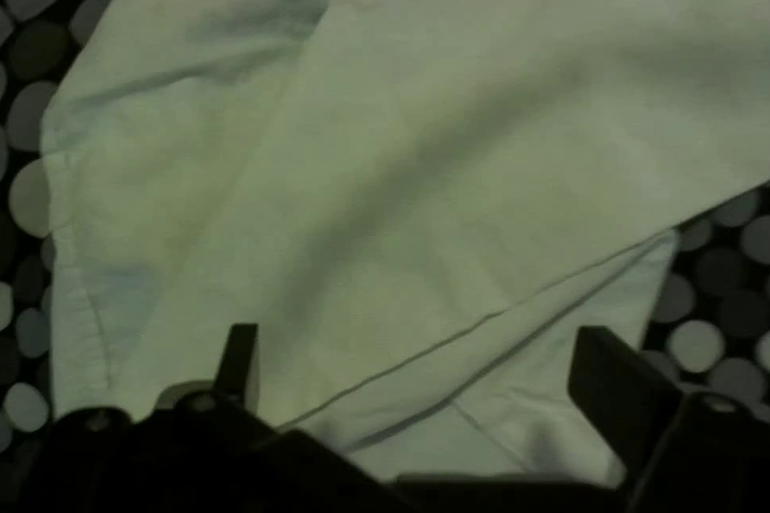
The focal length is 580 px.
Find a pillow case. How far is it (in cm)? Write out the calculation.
Pixel: (427, 193)
Edges: (54, 239), (676, 239)
Apparent span = 676 − 54 = 622 px
Physical span ≈ 30.9 cm
Distance from the camera = focal length × physical span ÷ apparent span = 580 × 30.9 ÷ 622 = 28.8 cm
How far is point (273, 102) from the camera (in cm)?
31.4
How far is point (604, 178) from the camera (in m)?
0.270
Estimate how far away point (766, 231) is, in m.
0.252
